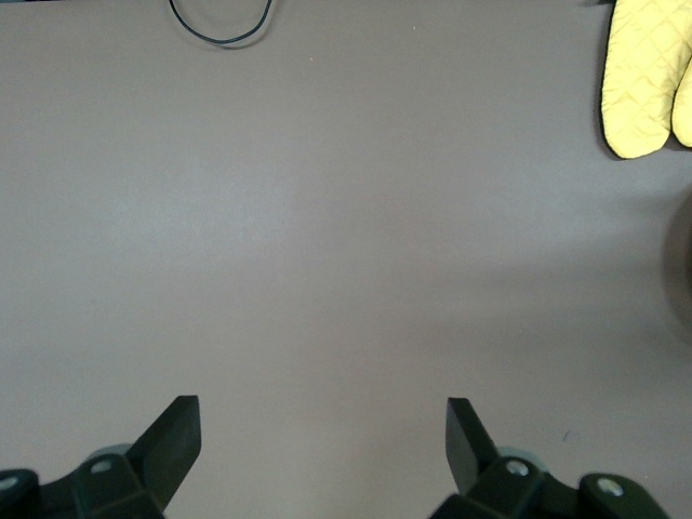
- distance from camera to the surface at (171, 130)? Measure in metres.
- It's 0.619 metres away.
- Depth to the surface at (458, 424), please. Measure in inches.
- 5.2 inches, roughly.
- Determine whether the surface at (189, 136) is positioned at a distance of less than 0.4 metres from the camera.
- nope
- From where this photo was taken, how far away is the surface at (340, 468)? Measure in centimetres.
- Roughly 64.6 centimetres.
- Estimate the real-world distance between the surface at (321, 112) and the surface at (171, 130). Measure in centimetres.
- It comes to 22.5 centimetres.
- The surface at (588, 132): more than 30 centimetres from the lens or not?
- yep
